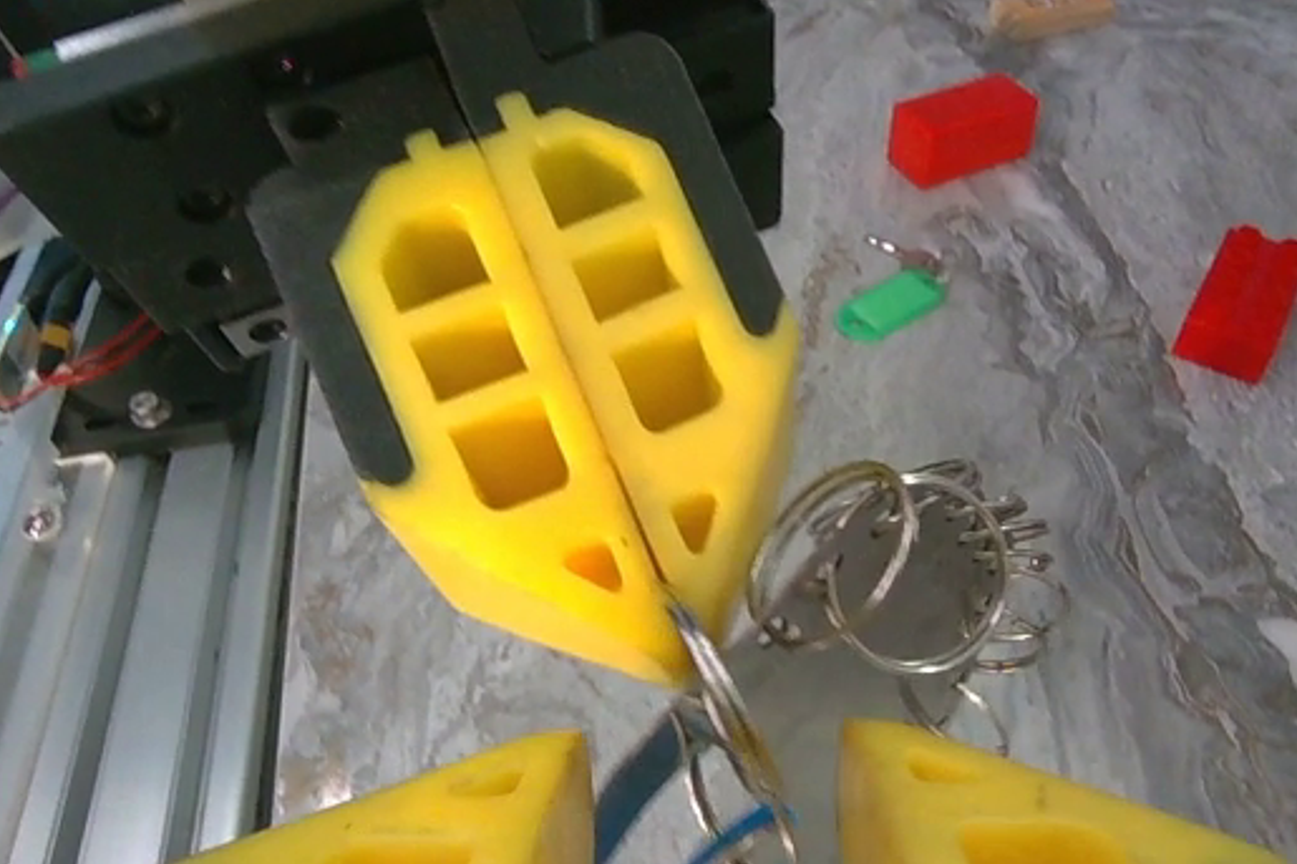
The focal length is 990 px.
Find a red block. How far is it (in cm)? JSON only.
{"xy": [1232, 336], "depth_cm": 34.8}
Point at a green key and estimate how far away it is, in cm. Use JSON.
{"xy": [912, 293], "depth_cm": 39.0}
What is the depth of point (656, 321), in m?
0.108
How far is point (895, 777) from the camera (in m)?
0.078
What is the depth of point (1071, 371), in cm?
36.2
